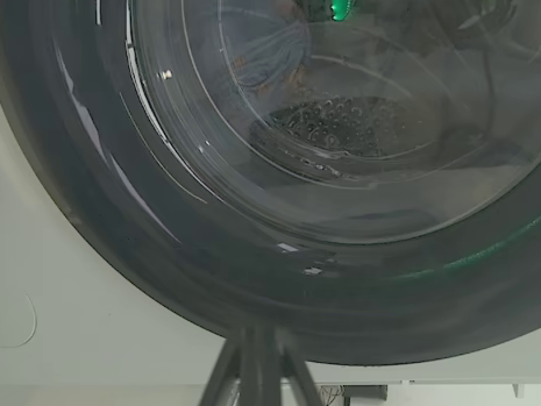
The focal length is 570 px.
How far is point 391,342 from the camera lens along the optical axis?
1.389 ft

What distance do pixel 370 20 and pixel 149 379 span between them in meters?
0.347

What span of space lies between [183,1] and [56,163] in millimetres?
145

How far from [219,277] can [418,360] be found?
16.5cm

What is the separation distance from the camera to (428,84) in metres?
0.423

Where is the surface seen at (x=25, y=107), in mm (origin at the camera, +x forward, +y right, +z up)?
(379, -162, 63)

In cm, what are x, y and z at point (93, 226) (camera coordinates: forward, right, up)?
(40.6, -12.7, -1.7)

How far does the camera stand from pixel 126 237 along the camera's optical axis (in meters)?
0.412

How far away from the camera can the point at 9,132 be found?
41.9cm

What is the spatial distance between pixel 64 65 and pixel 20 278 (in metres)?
0.191

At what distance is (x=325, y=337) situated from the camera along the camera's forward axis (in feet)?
1.407

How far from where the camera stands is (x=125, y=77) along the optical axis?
0.425 meters

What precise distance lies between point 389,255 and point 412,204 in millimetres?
43

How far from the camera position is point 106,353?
48.9 centimetres

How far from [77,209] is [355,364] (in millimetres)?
241

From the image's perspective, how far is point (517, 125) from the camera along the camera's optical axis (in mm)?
402

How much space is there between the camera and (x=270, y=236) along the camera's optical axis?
0.459 m

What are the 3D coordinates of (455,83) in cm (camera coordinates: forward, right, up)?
(41.6, 13.0, 8.3)
